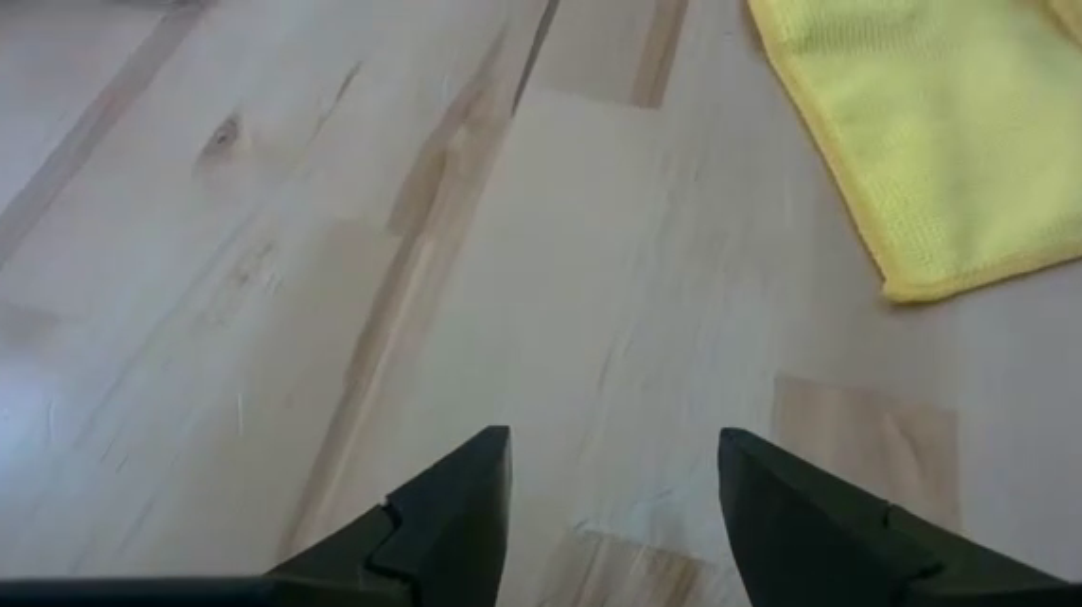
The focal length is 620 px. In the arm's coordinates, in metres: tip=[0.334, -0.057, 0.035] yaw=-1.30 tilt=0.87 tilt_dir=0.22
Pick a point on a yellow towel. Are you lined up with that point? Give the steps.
Yellow towel: pixel (984, 131)
Going straight down, the gripper lands at: (599, 499)
Offset right in the picture: about 0.118 m
Offset up in the picture: about 0.107 m
Picture right, in the arm's axes = (cos(yaw), sin(yaw)) = (cos(-1.30), sin(-1.30)) = (0.267, -0.964)
Picture up, in the arm's axes = (-sin(yaw), cos(yaw)) = (0.964, 0.267)
Move = offset right * picture right + offset up * picture up = 0.118 * (0.267, -0.964) + 0.107 * (0.964, 0.267) = (0.135, -0.085) m
Goal = tip + move = (0.334, -0.057) + (0.135, -0.085) = (0.469, -0.142) m
Length of the move = sqrt(0.135^2 + (-0.085)^2) = 0.160 m
Lined up (within 0.02 m)? 0.160 >= 0.02, so no
